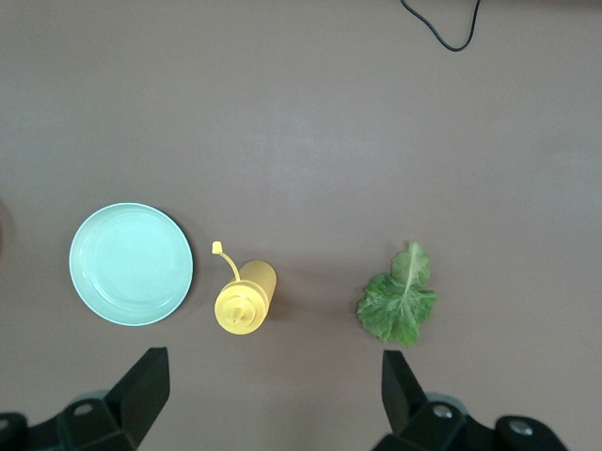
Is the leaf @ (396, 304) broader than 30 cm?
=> no
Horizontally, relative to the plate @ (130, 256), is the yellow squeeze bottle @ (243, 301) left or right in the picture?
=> right
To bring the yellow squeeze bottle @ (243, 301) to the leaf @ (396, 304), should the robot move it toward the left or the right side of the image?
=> right
